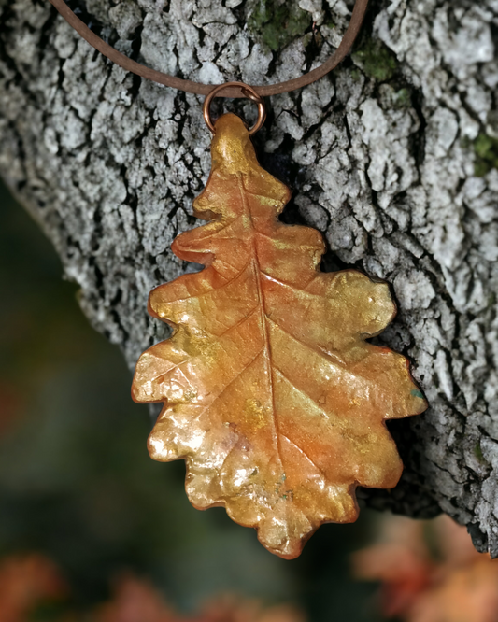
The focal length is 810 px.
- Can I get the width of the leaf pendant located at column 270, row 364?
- 3.7 cm
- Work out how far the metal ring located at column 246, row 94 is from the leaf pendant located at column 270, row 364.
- 3.8 cm
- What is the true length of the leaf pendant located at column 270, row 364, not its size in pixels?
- 6.1 cm
